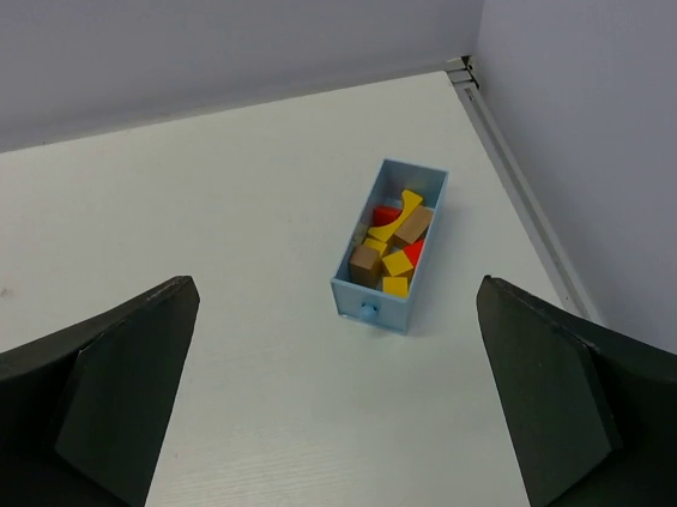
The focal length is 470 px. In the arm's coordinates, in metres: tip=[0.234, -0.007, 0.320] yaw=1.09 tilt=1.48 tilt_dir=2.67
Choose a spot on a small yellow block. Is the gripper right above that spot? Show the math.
Small yellow block: at (381, 247)
Going straight down, the gripper lands at: (371, 462)
Error right in the image ≈ 0.020 m
Error up in the image ≈ 0.204 m
Image right, in the arm's axes = (cos(yaw), sin(yaw)) = (cos(1.09), sin(1.09)) = (0.462, 0.887)
Image up, in the arm's axes = (-sin(yaw), cos(yaw)) = (-0.887, 0.462)
Move = error right · image right + error up · image up = 0.020 · (0.462, 0.887) + 0.204 · (-0.887, 0.462) = (-0.172, 0.112) m
Goal = tip + move = (0.234, -0.007) + (-0.172, 0.112) = (0.062, 0.105) m
Length of the move = √((-0.172)² + 0.112²) = 0.205 m
Lined up (within 0.02 m)? 0.205 ≥ 0.02, so no
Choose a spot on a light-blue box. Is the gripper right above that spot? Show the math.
Light-blue box: at (360, 303)
Going straight down, the gripper lands at: (371, 462)
Error right in the image ≈ -0.004 m
Error up in the image ≈ 0.133 m
Image right, in the arm's axes = (cos(yaw), sin(yaw)) = (cos(1.09), sin(1.09)) = (0.462, 0.887)
Image up, in the arm's axes = (-sin(yaw), cos(yaw)) = (-0.887, 0.462)
Move = error right · image right + error up · image up = -0.004 · (0.462, 0.887) + 0.133 · (-0.887, 0.462) = (-0.120, 0.058) m
Goal = tip + move = (0.234, -0.007) + (-0.120, 0.058) = (0.114, 0.051) m
Length of the move = √((-0.120)² + 0.058²) = 0.133 m
Lined up (within 0.02 m)? 0.133 ≥ 0.02, so no
